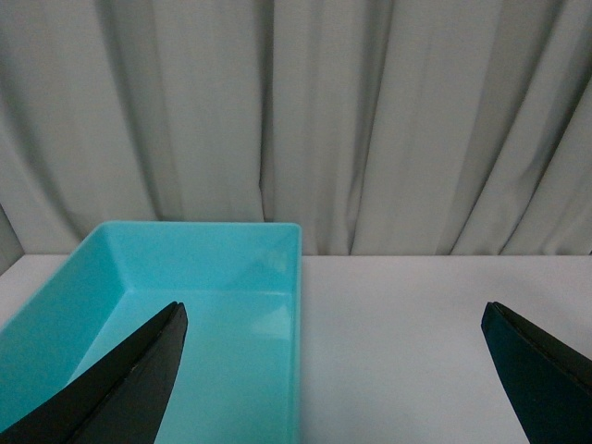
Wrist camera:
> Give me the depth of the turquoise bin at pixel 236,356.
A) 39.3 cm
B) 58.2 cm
A
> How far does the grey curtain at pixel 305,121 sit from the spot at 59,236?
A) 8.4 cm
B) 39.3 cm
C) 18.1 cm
B
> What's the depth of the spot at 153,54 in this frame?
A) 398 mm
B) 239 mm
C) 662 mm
A
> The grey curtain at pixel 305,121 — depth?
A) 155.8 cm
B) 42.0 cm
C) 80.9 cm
B
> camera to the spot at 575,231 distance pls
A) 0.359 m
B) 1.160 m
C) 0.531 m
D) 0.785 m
C
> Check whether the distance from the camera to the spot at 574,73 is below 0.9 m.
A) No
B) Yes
B
